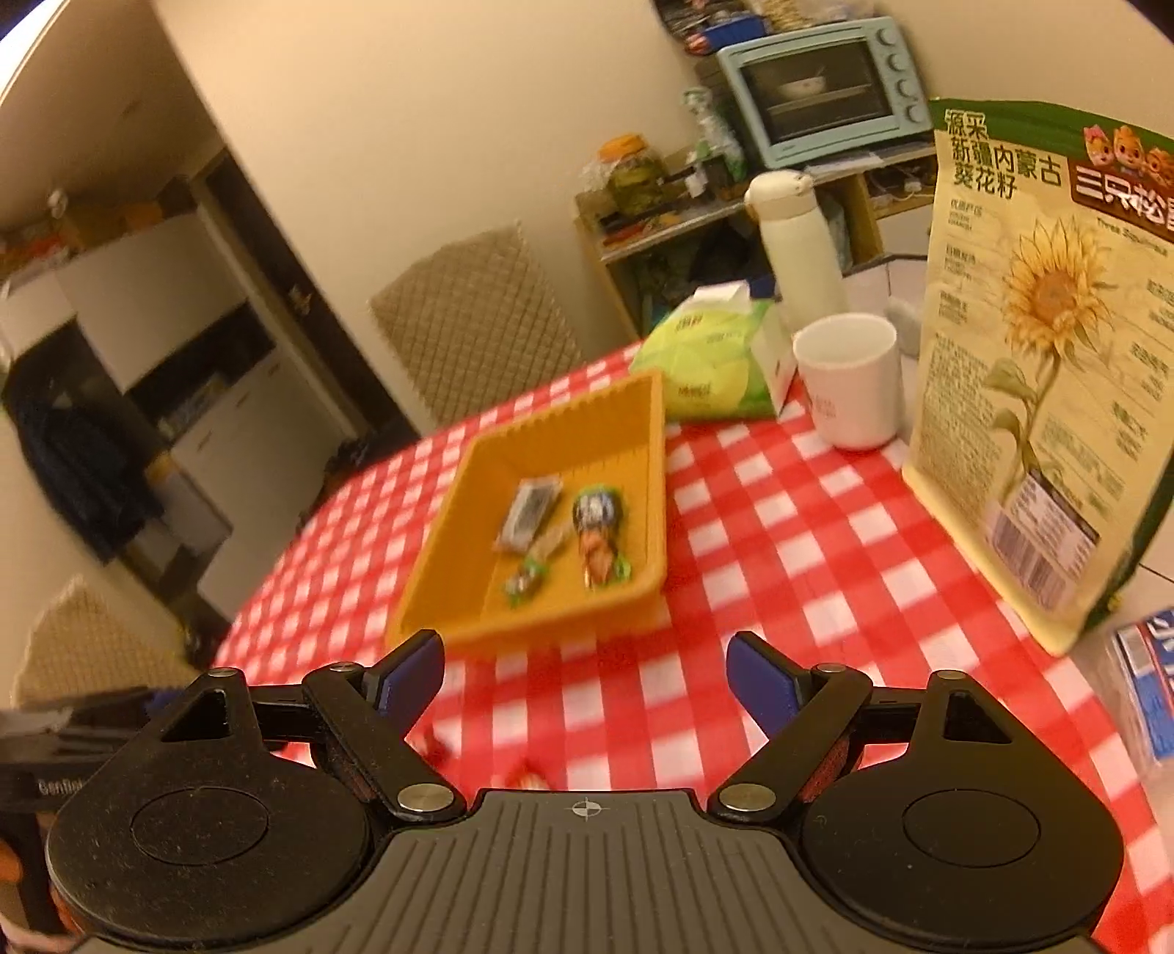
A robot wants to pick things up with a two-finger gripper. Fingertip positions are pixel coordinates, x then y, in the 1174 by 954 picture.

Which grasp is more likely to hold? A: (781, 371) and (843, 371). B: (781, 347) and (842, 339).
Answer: A

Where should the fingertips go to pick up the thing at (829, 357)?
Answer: [[798, 385], [905, 363]]

